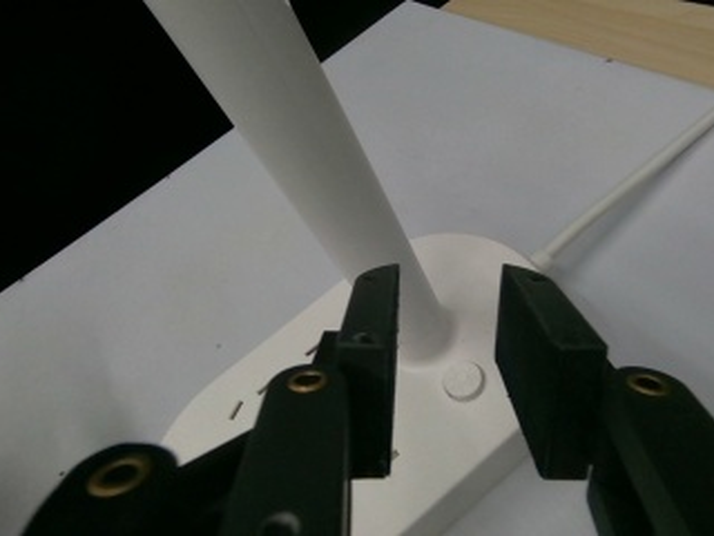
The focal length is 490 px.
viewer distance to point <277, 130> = 10.0 cm
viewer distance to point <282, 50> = 9.0 cm
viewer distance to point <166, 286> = 31.4 cm
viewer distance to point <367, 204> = 12.0 cm
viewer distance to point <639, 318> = 18.6 cm
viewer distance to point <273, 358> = 20.8 cm
